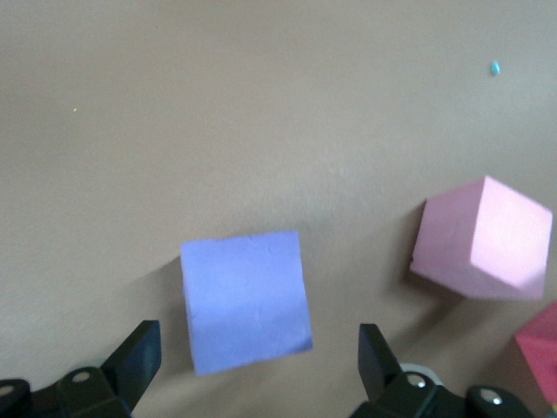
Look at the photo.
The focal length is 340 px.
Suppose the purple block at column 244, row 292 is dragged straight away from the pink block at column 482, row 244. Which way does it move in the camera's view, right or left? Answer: left
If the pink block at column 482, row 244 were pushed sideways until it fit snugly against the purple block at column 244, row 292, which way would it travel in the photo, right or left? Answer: left
